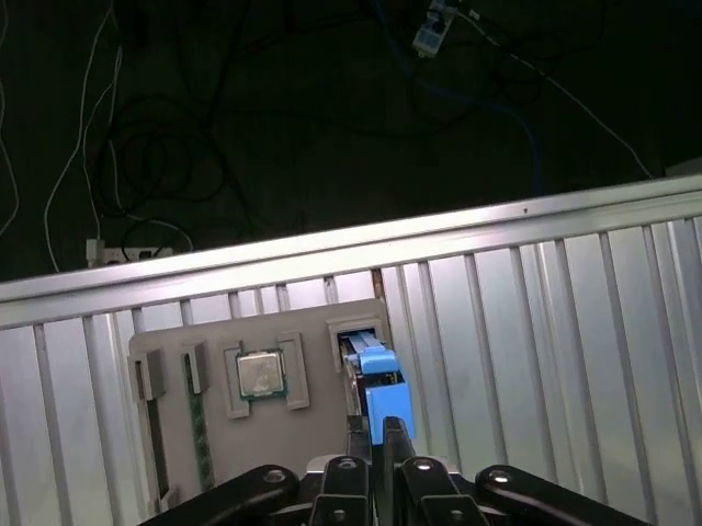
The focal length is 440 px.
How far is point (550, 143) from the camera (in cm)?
123.3
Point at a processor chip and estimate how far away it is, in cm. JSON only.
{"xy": [261, 375], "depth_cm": 33.5}
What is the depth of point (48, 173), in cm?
117.3
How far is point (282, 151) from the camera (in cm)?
118.9
